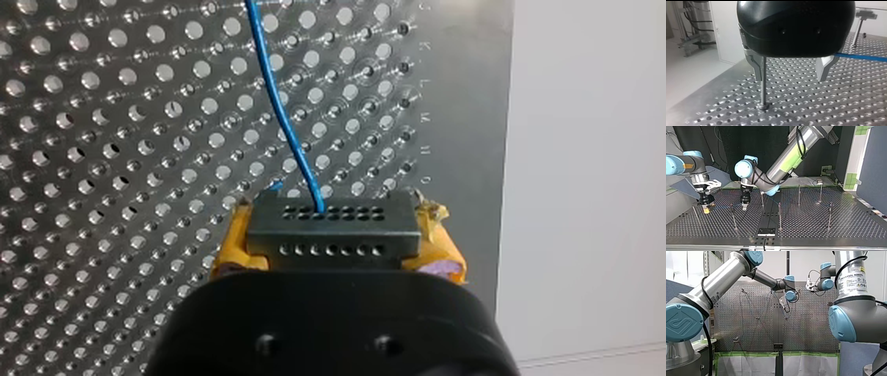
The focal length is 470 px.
- the connector at (330, 224) depth estimate: 12.2 centimetres.
- the surface at (137, 137) depth estimate: 27.2 centimetres.
- the surface at (500, 166) depth estimate: 29.8 centimetres.
- the surface at (65, 296) depth estimate: 31.1 centimetres.
- the surface at (170, 287) depth estimate: 31.3 centimetres.
- the surface at (321, 163) depth estimate: 28.8 centimetres.
- closest to lens, the surface at (125, 38) or the surface at (36, 267): The surface at (125, 38).
